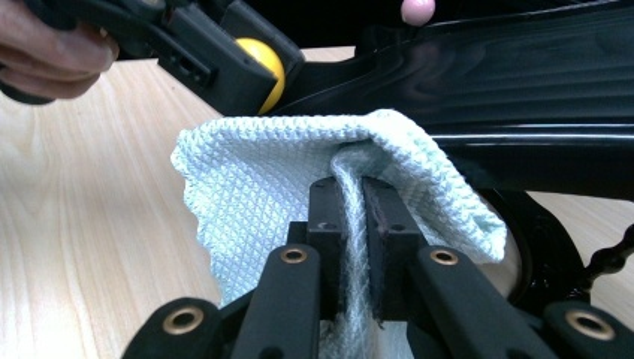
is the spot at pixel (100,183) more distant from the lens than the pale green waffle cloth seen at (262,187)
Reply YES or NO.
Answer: YES.
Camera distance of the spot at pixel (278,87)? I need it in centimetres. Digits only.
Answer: 14.1
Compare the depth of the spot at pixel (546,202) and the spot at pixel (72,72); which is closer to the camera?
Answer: spot at pixel (72,72)
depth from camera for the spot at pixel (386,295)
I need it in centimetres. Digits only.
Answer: 7.6
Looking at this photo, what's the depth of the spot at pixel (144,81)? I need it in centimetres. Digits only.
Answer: 35.8
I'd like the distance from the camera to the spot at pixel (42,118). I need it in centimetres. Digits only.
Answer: 28.3
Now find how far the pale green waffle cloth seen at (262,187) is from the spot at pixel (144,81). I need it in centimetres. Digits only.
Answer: 31.9
